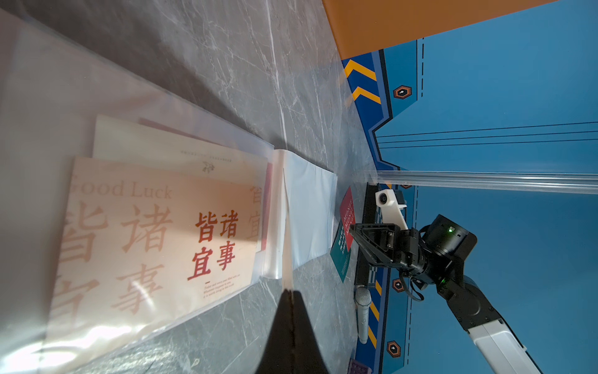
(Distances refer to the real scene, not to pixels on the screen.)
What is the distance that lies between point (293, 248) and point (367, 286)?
18.24 inches

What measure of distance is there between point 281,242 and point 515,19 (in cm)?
52.7

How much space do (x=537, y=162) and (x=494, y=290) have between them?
393mm

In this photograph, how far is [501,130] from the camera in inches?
22.54

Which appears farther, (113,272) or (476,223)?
(476,223)

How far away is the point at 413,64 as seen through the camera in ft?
1.555

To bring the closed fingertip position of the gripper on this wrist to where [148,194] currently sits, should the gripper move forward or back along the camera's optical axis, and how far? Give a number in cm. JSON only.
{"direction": "forward", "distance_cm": 2.4}

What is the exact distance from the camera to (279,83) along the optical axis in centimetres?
27.0

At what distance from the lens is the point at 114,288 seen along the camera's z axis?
0.354 feet

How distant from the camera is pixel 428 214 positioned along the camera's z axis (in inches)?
32.34

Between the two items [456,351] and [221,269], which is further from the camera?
[456,351]

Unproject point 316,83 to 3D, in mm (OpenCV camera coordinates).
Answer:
(41, -160, 358)

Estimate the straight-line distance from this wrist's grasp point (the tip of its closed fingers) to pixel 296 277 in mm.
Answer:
252

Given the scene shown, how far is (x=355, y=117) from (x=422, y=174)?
0.487 m

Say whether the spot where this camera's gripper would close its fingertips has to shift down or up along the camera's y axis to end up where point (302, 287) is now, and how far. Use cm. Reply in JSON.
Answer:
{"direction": "down", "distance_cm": 11.1}

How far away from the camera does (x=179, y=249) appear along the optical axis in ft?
0.445

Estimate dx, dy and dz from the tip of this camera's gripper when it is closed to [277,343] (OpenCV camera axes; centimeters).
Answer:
(-0.5, -0.4, -3.0)

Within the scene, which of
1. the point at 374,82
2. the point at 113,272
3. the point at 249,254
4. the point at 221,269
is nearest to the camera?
the point at 113,272

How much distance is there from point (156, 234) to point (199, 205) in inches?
1.27

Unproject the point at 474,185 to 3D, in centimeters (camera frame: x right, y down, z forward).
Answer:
(67.6, 0.5, 77.3)

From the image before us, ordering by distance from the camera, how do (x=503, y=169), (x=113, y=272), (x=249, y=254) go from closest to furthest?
(x=113, y=272) → (x=249, y=254) → (x=503, y=169)

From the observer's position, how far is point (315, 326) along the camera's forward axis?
1.318ft

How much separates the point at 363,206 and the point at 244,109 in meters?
0.565

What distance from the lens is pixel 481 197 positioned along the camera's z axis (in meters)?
0.761

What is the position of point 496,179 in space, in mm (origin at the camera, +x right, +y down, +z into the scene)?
(724, -14, 739)

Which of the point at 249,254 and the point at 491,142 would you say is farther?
the point at 491,142

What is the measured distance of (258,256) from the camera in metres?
0.219
